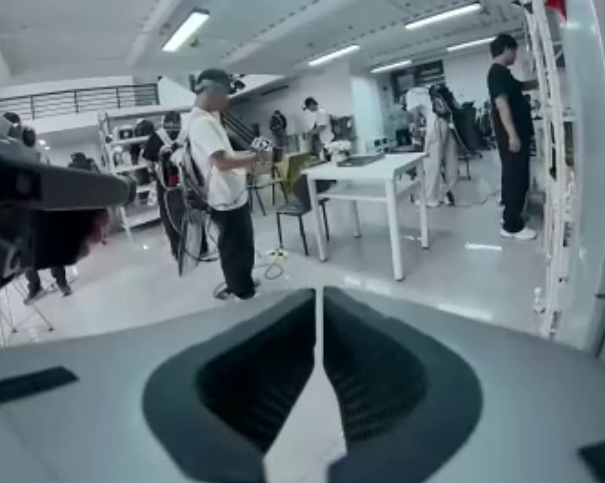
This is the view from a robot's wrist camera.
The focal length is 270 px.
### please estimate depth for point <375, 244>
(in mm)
2409

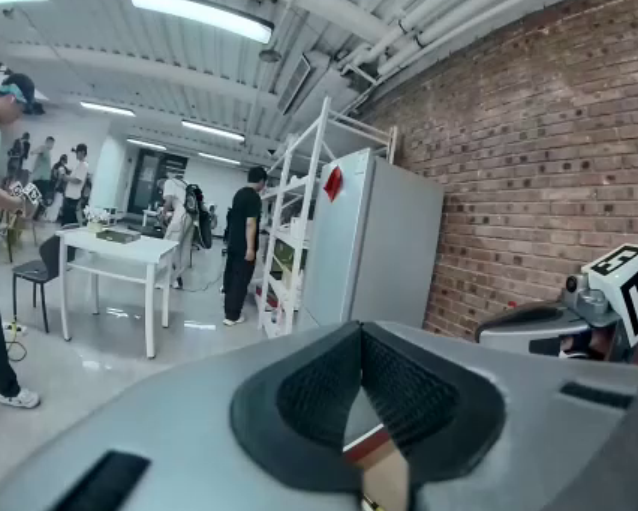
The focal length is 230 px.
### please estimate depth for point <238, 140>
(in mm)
3812

